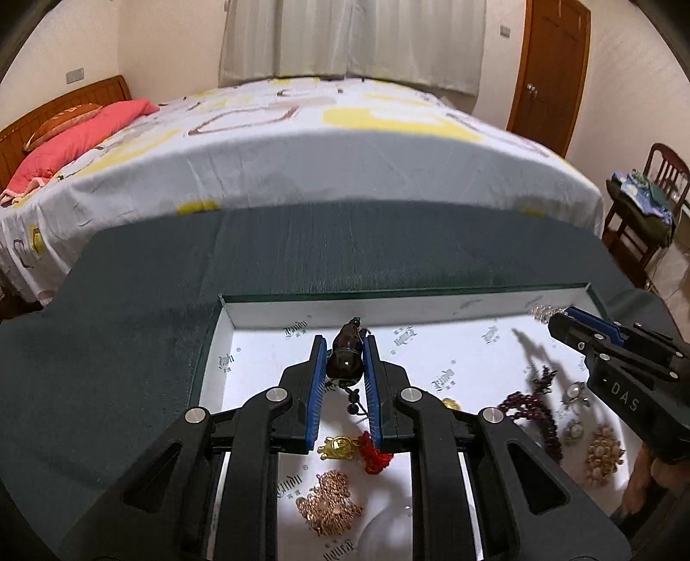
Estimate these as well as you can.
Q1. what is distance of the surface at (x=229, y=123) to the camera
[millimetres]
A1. 414

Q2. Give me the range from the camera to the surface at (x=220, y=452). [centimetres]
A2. 5.9

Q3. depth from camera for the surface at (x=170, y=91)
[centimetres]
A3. 118.3

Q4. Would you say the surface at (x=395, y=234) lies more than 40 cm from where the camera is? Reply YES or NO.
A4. NO

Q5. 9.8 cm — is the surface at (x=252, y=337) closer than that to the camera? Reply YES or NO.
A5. NO

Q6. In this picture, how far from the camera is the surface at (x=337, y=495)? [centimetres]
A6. 10.8

